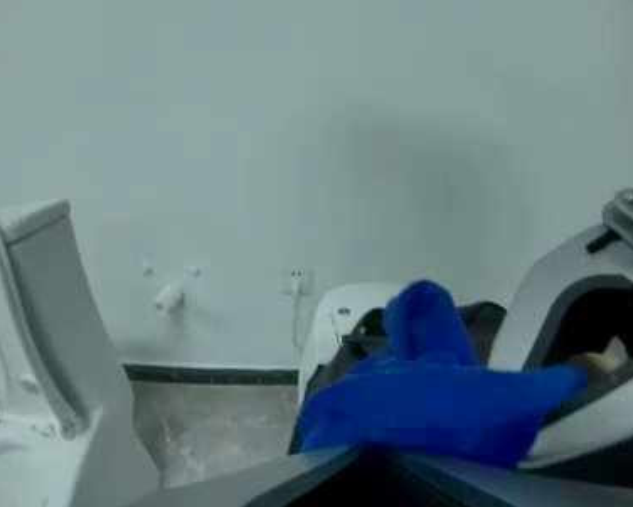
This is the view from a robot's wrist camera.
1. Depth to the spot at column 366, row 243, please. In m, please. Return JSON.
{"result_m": 0.705}
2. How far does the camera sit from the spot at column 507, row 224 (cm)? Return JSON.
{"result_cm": 68.4}
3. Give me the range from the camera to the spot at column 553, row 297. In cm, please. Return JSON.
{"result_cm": 8.0}
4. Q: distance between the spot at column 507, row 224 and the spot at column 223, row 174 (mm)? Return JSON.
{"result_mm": 824}
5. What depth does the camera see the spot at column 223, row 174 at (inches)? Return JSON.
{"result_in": 25.0}
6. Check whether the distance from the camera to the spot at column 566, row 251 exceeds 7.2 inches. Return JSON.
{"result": false}
